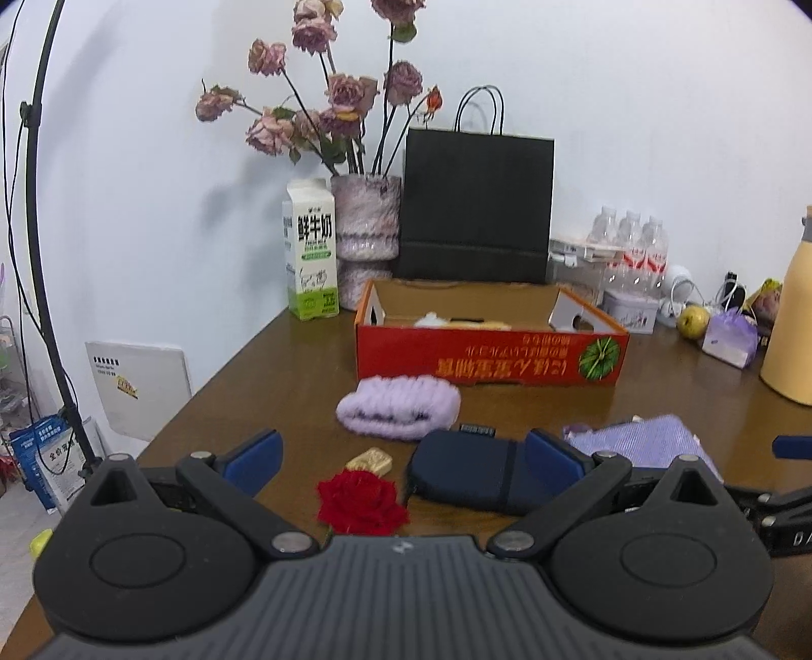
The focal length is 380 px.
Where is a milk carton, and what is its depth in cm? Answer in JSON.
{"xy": [308, 214], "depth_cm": 56.4}
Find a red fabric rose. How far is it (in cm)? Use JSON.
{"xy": [359, 502], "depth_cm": 21.5}
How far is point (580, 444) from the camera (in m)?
0.259
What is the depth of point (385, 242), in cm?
62.2
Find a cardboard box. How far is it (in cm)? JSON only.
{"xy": [559, 340], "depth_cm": 39.9}
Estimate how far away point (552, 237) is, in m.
0.706
